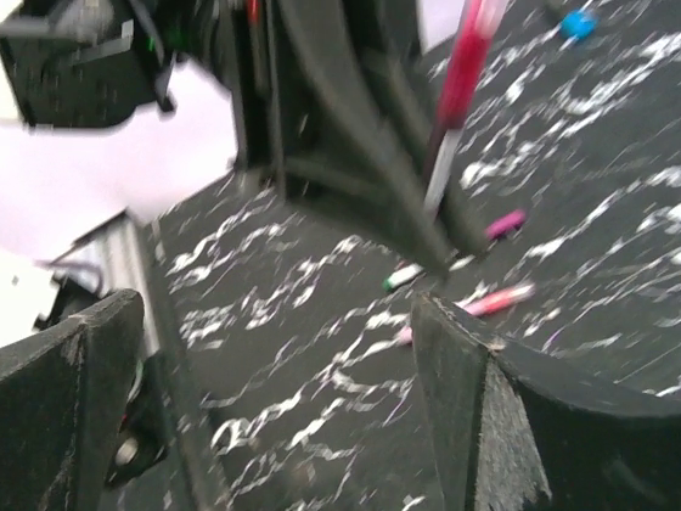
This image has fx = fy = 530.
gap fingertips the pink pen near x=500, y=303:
34 centimeters.
